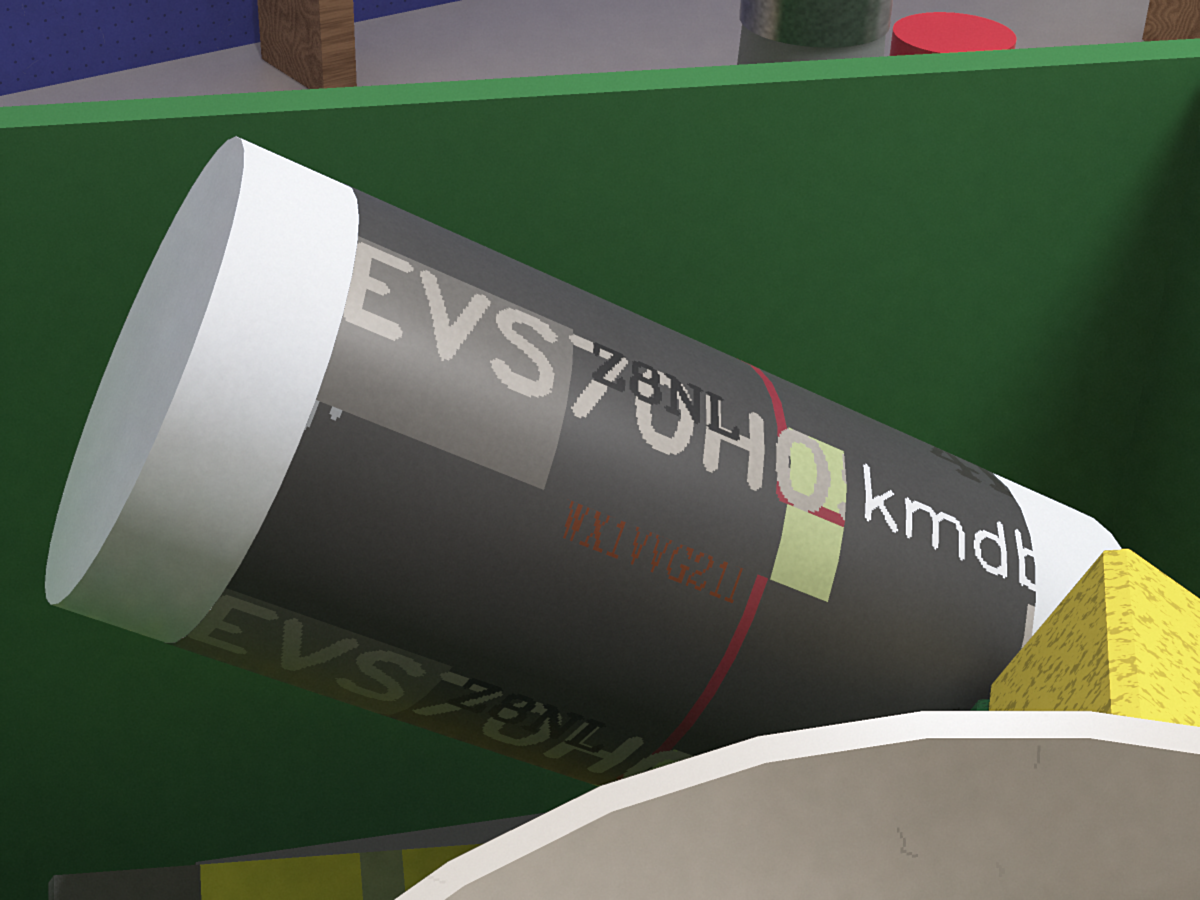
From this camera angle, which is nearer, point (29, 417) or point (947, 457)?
point (947, 457)

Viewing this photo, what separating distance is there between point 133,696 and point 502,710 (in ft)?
0.503

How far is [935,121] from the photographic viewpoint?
13.26 inches

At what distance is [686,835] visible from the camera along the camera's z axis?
18.0 centimetres

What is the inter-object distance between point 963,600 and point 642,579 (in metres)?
0.048

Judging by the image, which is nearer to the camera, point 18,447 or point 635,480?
point 635,480

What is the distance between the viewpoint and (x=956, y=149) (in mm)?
341

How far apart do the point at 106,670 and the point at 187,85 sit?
9.505ft

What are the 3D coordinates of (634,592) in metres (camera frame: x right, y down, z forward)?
(0.004, 0.018, 0.228)

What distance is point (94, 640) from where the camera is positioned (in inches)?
14.00

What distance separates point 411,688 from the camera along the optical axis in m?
0.231

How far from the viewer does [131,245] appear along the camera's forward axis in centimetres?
31.4

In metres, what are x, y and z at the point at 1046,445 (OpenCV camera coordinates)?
(0.092, -0.001, 0.384)

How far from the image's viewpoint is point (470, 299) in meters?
0.226

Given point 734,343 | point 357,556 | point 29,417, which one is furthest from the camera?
point 734,343

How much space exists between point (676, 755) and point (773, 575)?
28mm

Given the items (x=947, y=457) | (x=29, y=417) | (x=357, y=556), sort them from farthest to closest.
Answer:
(x=29, y=417) > (x=947, y=457) > (x=357, y=556)

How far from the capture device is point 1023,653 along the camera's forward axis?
23.8cm

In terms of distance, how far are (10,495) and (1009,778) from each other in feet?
0.702

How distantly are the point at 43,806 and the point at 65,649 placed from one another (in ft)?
0.132

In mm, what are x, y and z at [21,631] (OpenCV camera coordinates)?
(-109, 34, 351)

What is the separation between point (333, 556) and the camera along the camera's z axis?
21.6 centimetres
